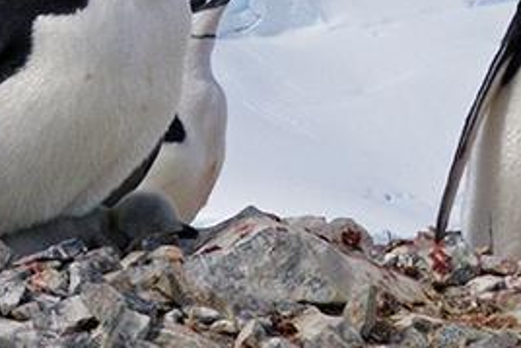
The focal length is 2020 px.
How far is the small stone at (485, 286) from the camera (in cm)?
414.1
